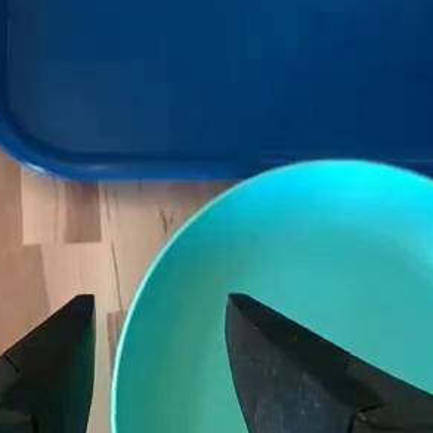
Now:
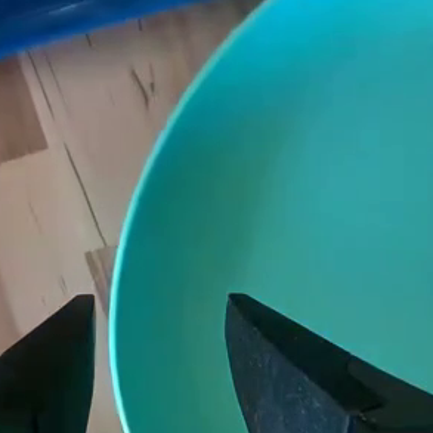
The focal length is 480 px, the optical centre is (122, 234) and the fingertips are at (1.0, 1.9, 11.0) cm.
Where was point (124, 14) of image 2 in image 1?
[162, 175]
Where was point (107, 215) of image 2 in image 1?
[126, 291]
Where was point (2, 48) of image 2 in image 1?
[91, 175]
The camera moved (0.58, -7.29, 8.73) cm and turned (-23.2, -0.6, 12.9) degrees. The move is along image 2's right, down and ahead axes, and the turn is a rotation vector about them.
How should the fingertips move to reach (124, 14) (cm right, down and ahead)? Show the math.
Match in image 1: (162, 175)
Lens distortion: small
With the camera's turn undone = (162, 175) rotated by (23.2, 0.6, -12.9) degrees = (133, -54)
Disparity in y = -54 - 14 = -68 px
Pixels from centre = -54 - 234 = -288 px
Depth = (focal length × move down - pixels from centre × move ahead) / disparity = (480 × (-7.29) - (-288) × 8.73) / (-68) = (-3499.2 - (-2514.24)) / (-68) = -984.96 / (-68) = 14.5 cm
Right of the camera = (x - centre x) × depth / focal length = (124 - 122) × 14.5 / 480 = 0.1 cm
Down from the camera = (y - centre y) × depth / focal length = (14 - 234) × 14.5 / 480 = -6.6 cm
From the fingertips = (right, down, depth) - fingertips = (0.1, -6.6, 14.5) - (1.0, 1.9, 11.0) = (-0.9, -8.5, 3.5) cm
Between the fingers? no
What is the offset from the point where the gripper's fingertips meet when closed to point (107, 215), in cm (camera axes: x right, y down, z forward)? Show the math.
Match in image 1: (126, 291)
Lens distortion: small
With the camera's turn undone = (126, 291) rotated by (23.2, 0.6, -12.9) degrees = (122, 91)
Disparity in y = 91 - 215 = -124 px
Pixels from centre = 91 - 234 = -143 px
Depth = (focal length × move down - pixels from centre × move ahead) / disparity = (480 × (-7.29) - (-143) × 8.73) / (-124) = (-3499.2 - (-1248.39)) / (-124) = -2250.81 / (-124) = 18.2 cm
Right of the camera = (x - centre x) × depth / focal length = (107 - 122) × 18.2 / 480 = -0.6 cm
Down from the camera = (y - centre y) × depth / focal length = (215 - 234) × 18.2 / 480 = -0.7 cm
From the fingertips = (right, down, depth) - fingertips = (-0.6, -0.7, 18.2) - (1.0, 1.9, 11.0) = (-1.6, -2.6, 7.2) cm
Between the fingers? no
